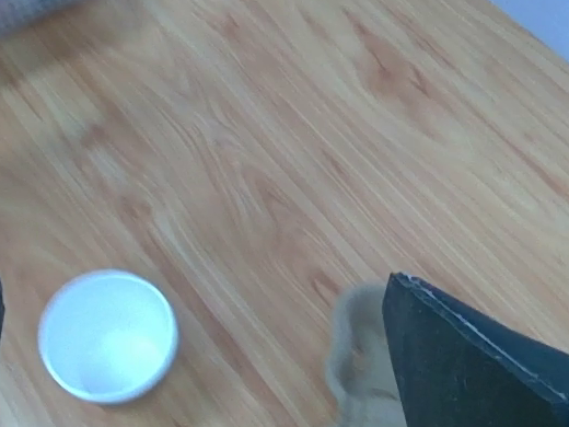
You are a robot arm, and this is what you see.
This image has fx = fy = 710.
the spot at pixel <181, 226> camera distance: 60.0 centimetres
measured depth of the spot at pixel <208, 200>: 61.4 centimetres
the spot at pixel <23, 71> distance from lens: 66.8 centimetres
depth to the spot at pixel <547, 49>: 72.8 centimetres
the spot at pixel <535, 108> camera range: 69.1 centimetres
